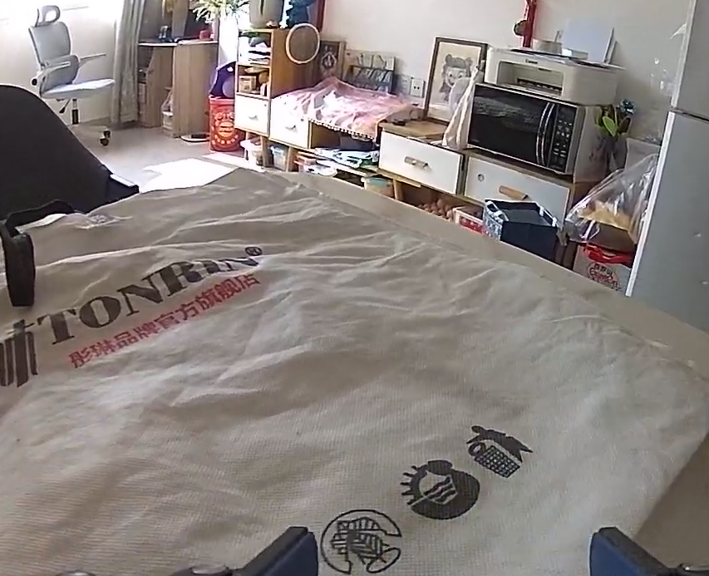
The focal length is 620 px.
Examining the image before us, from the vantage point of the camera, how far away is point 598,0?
82.00 inches

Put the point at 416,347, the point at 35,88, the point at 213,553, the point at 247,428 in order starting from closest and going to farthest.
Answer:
the point at 213,553 → the point at 247,428 → the point at 416,347 → the point at 35,88

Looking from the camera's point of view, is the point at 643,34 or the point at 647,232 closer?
the point at 647,232

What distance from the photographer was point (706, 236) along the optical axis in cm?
147.1

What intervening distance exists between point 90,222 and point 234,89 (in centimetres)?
348.9

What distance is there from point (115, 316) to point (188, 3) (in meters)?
5.002

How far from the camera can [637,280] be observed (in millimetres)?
1670

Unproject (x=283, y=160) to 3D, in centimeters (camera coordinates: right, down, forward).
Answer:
(-41.4, -72.8, 345.0)

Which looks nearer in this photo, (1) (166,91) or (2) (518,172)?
(2) (518,172)

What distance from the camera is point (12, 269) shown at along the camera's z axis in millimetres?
316

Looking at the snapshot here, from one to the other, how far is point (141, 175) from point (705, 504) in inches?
140.24

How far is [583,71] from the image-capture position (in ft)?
6.326

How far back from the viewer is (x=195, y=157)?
3.780 meters

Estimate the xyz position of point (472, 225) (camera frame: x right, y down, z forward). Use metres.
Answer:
(0.456, -0.250, 2.398)

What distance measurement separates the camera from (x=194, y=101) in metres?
4.240

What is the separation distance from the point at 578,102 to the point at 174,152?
2781mm

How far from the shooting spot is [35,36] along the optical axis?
383.4 centimetres

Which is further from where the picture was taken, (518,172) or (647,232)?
(518,172)

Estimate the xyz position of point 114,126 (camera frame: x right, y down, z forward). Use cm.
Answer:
(-198.7, -136.5, 471.1)

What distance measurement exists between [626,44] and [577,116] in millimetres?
439

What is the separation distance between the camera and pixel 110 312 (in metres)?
0.329

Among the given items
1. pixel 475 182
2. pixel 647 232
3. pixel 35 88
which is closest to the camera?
pixel 647 232

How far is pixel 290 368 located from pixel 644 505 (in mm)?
167
